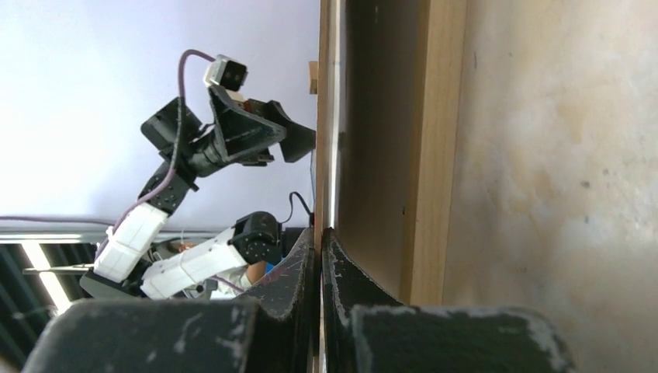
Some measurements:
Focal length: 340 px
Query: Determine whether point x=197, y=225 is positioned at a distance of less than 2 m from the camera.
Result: Yes.
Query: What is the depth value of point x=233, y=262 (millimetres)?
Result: About 588 mm from the camera.
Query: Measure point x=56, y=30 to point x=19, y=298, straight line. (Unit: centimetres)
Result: About 150.4 cm, straight-line.
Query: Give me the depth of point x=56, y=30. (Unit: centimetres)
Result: It's about 67.5 cm away.
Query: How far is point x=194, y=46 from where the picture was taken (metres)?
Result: Its depth is about 0.706 m.
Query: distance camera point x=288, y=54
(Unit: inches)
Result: Approximately 28.7 in.
